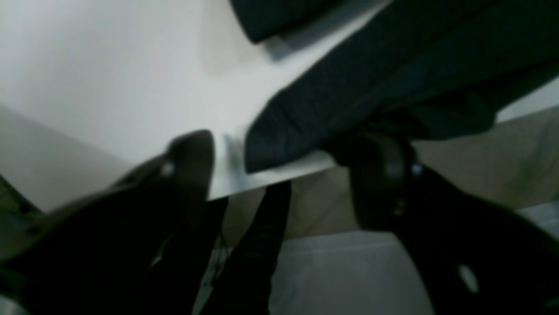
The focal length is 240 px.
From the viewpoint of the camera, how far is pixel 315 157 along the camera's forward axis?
0.128 meters

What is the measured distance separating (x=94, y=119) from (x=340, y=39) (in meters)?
0.141

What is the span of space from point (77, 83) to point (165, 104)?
50 millimetres

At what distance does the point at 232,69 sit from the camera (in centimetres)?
10.4

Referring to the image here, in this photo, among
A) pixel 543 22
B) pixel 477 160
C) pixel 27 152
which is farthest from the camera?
pixel 477 160

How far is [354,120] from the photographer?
0.094 meters

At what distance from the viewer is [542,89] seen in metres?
0.090

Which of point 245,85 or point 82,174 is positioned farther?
point 82,174

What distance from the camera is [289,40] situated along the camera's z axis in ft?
0.304

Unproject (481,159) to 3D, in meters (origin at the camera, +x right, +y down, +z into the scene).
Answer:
(0.777, -0.002, 0.924)

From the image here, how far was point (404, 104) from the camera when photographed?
0.296 ft

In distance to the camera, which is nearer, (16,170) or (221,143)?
(221,143)

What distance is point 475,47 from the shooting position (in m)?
0.084

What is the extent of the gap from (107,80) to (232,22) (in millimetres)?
75

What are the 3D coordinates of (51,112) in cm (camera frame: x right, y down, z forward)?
(-13.9, -2.8, 13.9)

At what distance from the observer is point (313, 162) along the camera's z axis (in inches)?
5.16

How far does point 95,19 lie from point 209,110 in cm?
5.9

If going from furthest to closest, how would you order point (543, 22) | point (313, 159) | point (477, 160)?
point (477, 160) → point (313, 159) → point (543, 22)

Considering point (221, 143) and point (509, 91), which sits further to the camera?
point (221, 143)

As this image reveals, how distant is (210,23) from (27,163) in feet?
0.645

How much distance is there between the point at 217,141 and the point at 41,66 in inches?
3.82

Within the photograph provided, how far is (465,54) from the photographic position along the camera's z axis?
0.085 metres

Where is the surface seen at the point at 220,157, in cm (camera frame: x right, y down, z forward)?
(-3.7, -0.1, 13.8)
